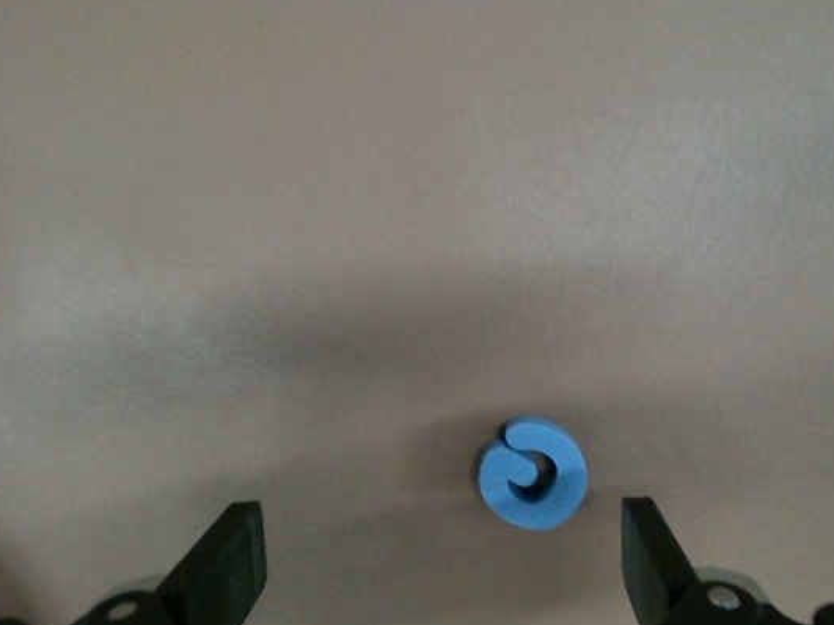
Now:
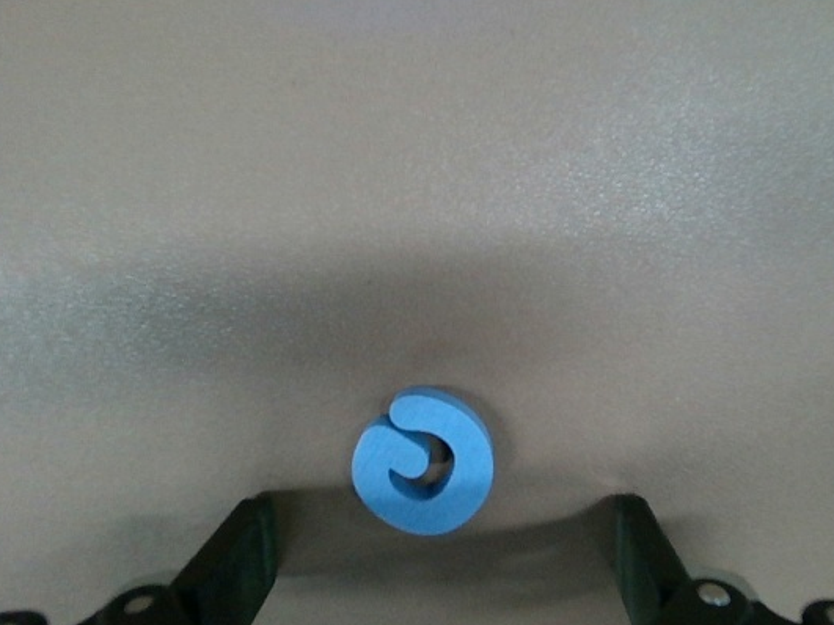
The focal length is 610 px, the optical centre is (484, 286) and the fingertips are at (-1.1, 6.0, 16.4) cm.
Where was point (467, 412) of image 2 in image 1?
[564, 434]
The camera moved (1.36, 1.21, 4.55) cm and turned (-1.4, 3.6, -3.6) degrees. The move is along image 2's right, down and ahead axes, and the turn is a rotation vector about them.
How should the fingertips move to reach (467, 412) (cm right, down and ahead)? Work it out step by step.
Match in image 1: (564, 434)
Lens distortion: small
Without the rotation = (564, 434) rotated by (1.4, -3.6, 3.6) degrees = (516, 421)
Disparity in x = 516 - 467 = 49 px
Pixels from centre = 516 - 484 = 32 px
Depth = (focal length * move right - pixels from centre * move ahead) / disparity = (610 * 1.36 - 32 * 4.55) / 49 = (829.6 - 145.6) / 49 = 684 / 49 = 14.0 cm
Right of the camera = (x - centre x) * depth / focal length = (467 - 484) * 14.0 / 610 = -0.4 cm
Down from the camera = (y - centre y) * depth / focal length = (412 - 286) * 14.0 / 610 = 2.9 cm
From the fingertips = (right, down, depth) - fingertips = (-0.4, 2.9, 14.0) - (-1.1, 6.0, 16.4) = (0.7, -3.1, -2.4) cm
Would the fingertips close on that exact spot? no
